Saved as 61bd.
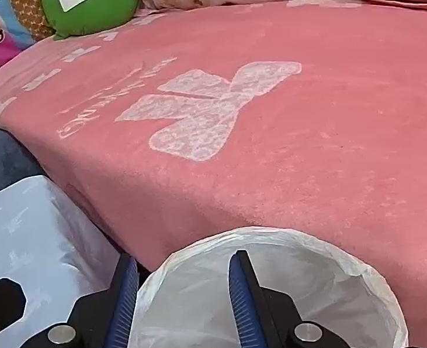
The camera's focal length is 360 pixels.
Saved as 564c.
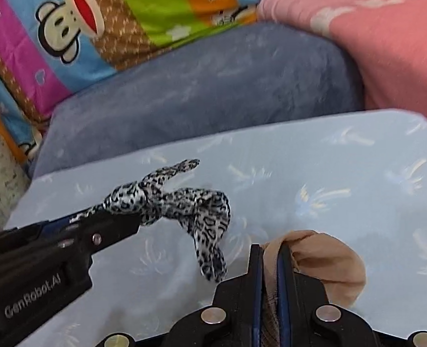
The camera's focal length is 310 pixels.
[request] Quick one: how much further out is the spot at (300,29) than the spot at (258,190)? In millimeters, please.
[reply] 379 mm
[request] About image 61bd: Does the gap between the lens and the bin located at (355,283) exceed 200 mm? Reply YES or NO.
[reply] YES
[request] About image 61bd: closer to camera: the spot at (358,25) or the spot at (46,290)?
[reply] the spot at (46,290)
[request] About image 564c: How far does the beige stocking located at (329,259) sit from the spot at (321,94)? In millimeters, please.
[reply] 547 mm
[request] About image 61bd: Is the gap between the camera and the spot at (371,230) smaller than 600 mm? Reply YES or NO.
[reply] YES
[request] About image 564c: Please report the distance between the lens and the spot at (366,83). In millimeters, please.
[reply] 538 mm
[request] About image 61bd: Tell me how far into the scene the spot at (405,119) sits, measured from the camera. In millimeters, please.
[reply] 397 mm
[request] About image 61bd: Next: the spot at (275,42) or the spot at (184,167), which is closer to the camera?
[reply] the spot at (184,167)
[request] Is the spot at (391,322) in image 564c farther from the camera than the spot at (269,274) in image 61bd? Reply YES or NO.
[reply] NO
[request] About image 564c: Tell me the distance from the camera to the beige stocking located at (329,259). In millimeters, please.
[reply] 113 mm
